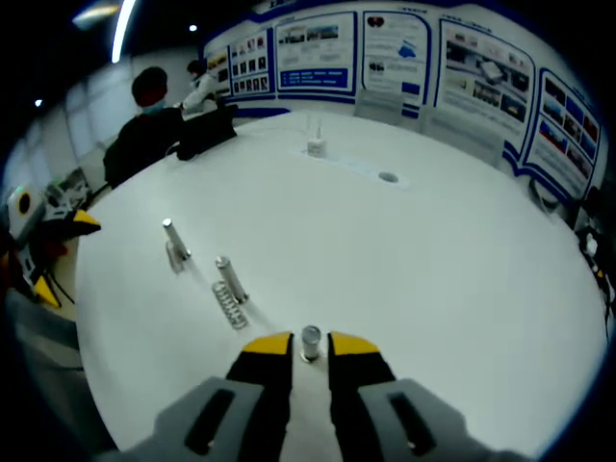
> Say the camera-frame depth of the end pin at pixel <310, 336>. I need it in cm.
10.7
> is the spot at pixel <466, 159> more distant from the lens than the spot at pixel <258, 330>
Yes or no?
Yes.
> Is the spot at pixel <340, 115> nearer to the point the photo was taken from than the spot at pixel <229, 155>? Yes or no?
No.
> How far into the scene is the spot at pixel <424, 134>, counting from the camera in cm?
71.0
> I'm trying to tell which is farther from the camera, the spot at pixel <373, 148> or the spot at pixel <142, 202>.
spot at pixel <373, 148>
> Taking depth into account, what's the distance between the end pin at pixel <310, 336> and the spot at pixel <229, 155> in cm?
50.2
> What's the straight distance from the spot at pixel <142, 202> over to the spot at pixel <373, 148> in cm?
59.1
